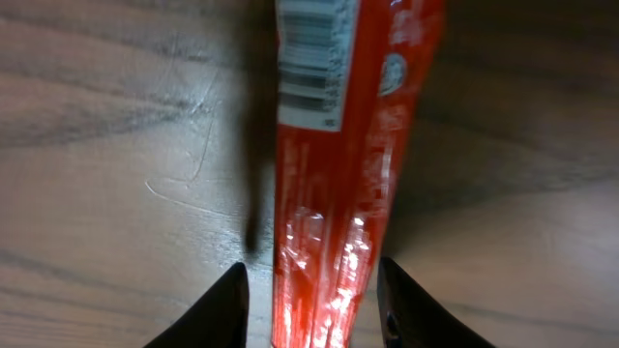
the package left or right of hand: right
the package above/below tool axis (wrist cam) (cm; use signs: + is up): 6.8
